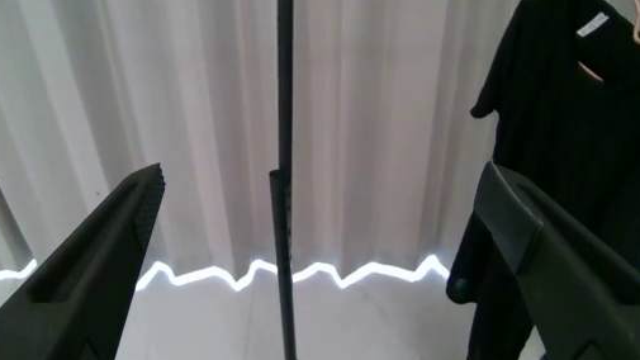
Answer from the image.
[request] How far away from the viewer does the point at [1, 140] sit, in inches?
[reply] Roughly 47.4 in from the viewpoint.
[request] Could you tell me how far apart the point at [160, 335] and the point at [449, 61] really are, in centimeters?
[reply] Close to 118.4 cm.
